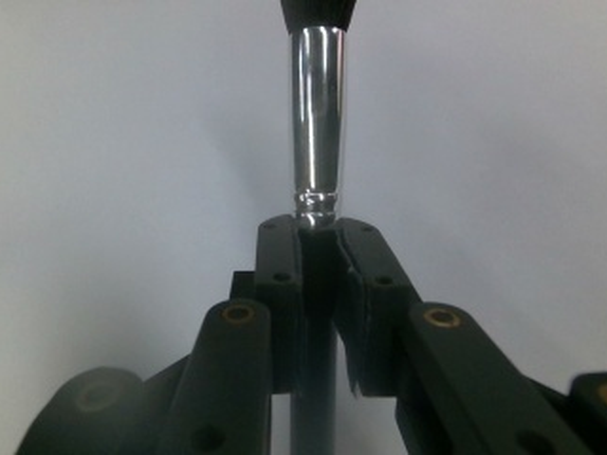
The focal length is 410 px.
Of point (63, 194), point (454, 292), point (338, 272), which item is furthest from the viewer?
point (63, 194)

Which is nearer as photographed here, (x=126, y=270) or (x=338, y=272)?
(x=338, y=272)

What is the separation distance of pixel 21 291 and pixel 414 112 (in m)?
0.181

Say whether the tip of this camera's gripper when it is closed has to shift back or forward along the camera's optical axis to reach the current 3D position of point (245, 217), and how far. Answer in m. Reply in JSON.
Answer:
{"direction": "forward", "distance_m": 0.055}

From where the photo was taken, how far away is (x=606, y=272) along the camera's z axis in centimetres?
15.3

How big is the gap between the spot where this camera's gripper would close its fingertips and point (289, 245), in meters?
0.032

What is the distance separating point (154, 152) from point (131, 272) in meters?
0.056

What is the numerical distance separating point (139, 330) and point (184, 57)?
13.4 cm

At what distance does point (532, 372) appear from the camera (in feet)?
0.461

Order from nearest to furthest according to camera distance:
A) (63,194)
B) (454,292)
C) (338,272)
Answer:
(338,272)
(454,292)
(63,194)

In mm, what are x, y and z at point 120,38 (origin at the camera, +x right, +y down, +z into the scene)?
(-97, -100, 210)

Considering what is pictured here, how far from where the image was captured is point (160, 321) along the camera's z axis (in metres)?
0.152

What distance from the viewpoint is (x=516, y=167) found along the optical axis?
170 millimetres

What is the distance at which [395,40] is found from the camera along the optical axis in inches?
7.85

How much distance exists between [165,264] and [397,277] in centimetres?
11.2

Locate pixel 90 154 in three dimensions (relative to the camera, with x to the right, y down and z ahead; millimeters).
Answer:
(-98, -34, 183)

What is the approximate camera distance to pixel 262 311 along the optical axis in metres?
0.067

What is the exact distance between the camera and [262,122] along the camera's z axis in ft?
0.607

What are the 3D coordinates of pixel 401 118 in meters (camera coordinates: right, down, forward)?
(0.042, -0.048, 0.182)

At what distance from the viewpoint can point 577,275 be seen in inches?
6.00

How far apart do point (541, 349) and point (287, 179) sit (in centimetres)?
11.1

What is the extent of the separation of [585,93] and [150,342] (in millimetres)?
206

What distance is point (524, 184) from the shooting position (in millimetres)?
167

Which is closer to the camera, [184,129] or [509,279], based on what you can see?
[509,279]

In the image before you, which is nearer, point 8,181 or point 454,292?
point 454,292

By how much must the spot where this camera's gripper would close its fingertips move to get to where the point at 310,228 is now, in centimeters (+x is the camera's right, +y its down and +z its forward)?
(-0.1, -0.6, -2.8)

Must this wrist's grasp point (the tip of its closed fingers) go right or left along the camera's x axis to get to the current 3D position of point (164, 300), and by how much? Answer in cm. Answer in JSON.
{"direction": "left", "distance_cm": 5.6}
